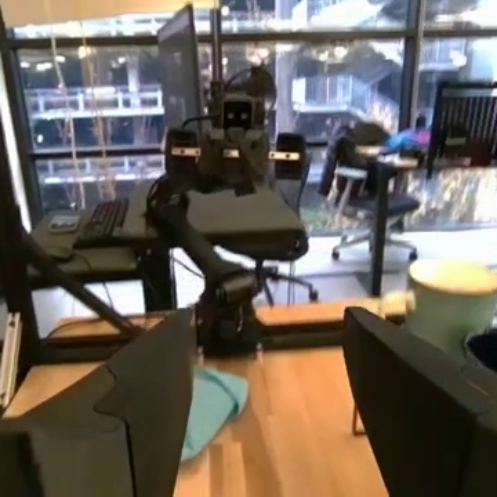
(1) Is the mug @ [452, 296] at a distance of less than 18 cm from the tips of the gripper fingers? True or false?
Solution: false
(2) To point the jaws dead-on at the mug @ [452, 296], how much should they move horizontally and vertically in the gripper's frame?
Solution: right 21.2 cm, down 14.9 cm
